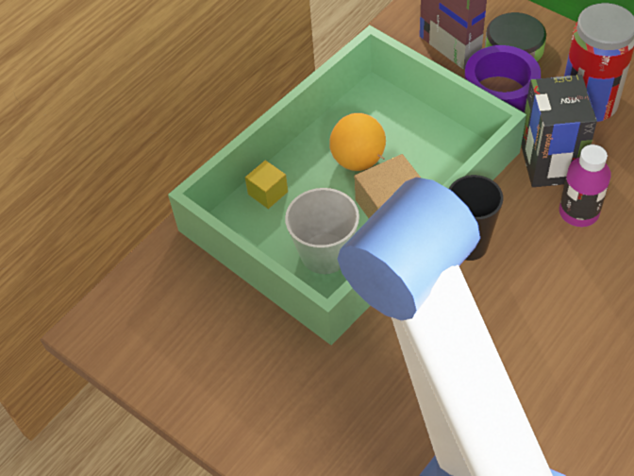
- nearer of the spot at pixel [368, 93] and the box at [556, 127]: The box at [556, 127]
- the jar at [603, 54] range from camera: 4.1 feet
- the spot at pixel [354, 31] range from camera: 7.9 feet
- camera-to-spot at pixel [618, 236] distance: 4.1 feet
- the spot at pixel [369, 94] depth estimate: 4.6 feet
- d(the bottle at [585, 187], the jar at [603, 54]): 0.6 feet
